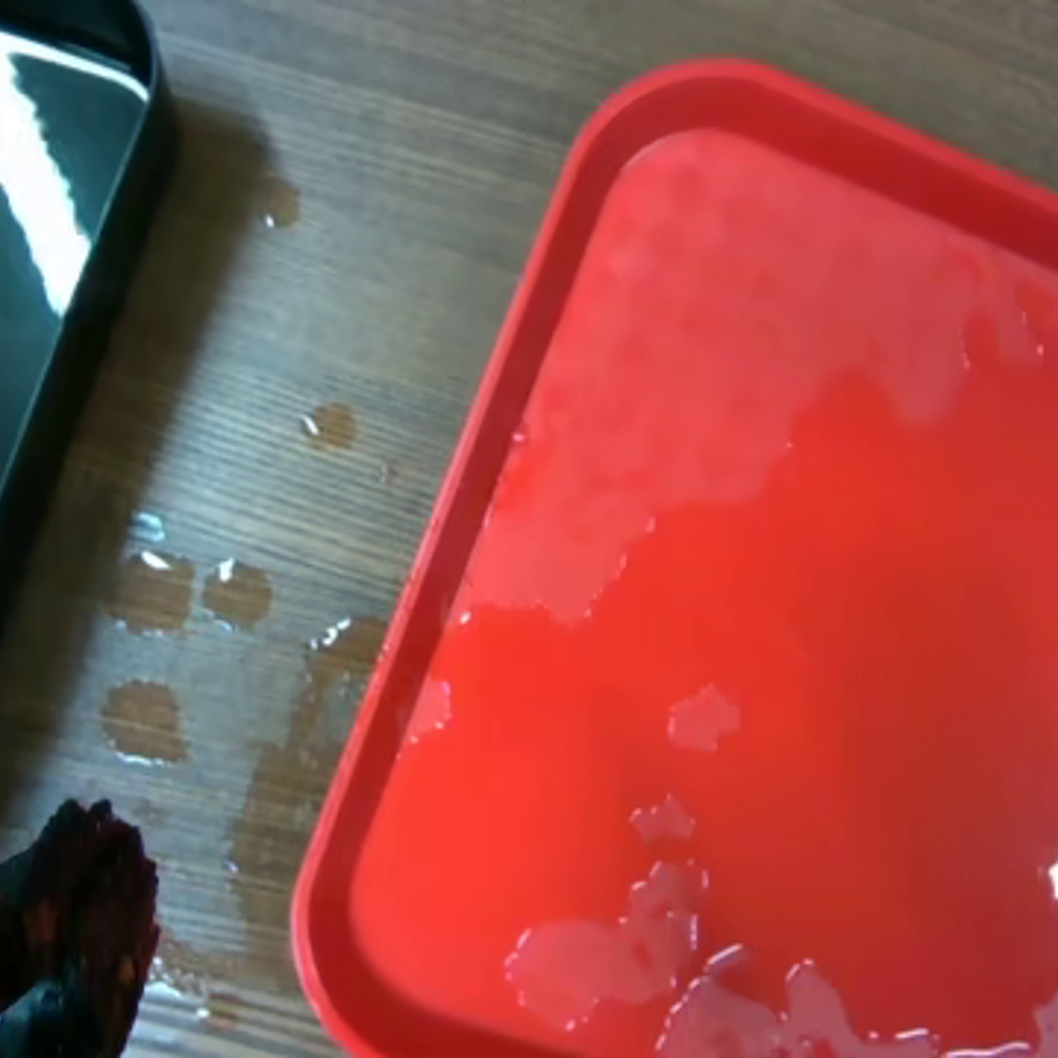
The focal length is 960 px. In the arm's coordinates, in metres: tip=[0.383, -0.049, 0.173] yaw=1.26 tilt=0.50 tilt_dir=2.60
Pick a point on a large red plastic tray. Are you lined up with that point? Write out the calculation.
Large red plastic tray: pixel (968, 542)
Where the gripper would land: (538, 664)
Error right in the picture ≈ 0.131 m
Error up in the picture ≈ 0.037 m
Picture right, in the arm's axes = (cos(yaw), sin(yaw)) = (cos(1.26), sin(1.26)) = (0.306, 0.952)
Picture up, in the arm's axes = (-sin(yaw), cos(yaw)) = (-0.952, 0.306)
Move = error right · picture right + error up · picture up = 0.131 · (0.306, 0.952) + 0.037 · (-0.952, 0.306) = (0.005, 0.136) m
New position = tip + move = (0.383, -0.049) + (0.005, 0.136) = (0.388, 0.087) m
Length of the move = √(0.005² + 0.136²) = 0.136 m
Lined up (within 0.02 m)? 0.136 ≥ 0.02, so no
